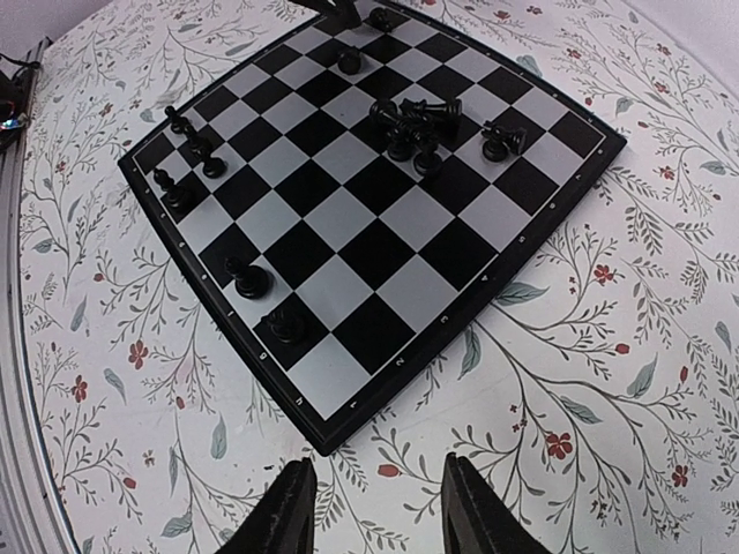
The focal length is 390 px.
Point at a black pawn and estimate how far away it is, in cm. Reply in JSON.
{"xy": [252, 279], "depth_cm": 20.9}
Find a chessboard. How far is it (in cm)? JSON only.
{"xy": [365, 256], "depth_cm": 21.7}
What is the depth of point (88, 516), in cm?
18.9
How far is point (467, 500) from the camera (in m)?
0.072
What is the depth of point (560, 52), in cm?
28.6
